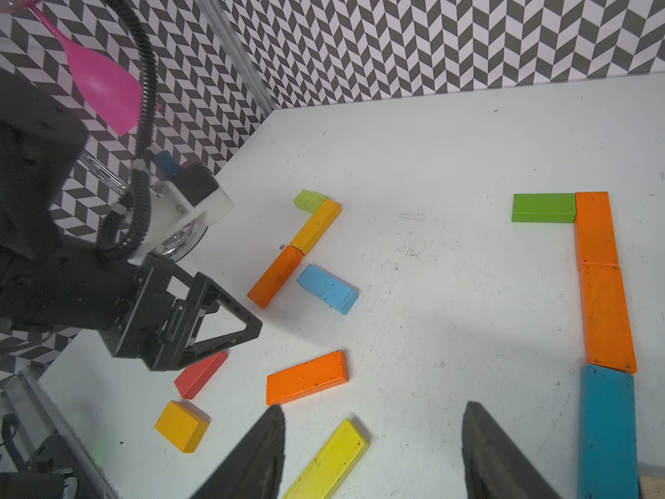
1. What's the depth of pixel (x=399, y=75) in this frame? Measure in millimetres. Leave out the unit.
544
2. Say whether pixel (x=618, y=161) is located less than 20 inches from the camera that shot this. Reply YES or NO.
YES.
